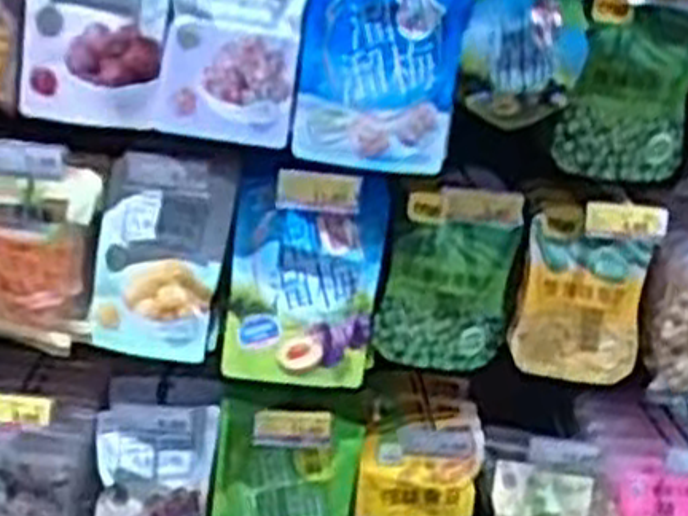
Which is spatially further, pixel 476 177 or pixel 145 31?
pixel 476 177

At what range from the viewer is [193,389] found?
1.619 m

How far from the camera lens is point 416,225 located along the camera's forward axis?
1543mm

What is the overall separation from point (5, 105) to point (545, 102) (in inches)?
25.75

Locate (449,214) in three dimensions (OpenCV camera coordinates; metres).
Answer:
(0.139, -0.057, 1.522)

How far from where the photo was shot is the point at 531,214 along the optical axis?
1548 millimetres

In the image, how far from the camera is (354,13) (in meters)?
1.388

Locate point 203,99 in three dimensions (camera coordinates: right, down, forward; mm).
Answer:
(-164, -184, 1363)

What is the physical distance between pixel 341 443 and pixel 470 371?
20.6cm

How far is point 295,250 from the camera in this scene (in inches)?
59.14

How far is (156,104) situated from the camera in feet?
4.538

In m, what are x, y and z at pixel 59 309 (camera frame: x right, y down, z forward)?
(-0.356, 0.065, 1.476)

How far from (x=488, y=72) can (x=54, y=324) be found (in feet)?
2.063

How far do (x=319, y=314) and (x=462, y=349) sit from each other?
0.715 feet

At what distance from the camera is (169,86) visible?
1.365 metres

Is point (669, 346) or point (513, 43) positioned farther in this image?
point (669, 346)

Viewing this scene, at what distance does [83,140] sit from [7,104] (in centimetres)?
10.0

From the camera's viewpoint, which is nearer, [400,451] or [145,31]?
[145,31]

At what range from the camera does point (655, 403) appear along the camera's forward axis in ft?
5.476

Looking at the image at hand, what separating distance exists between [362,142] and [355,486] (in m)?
0.511

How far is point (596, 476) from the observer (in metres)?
1.686
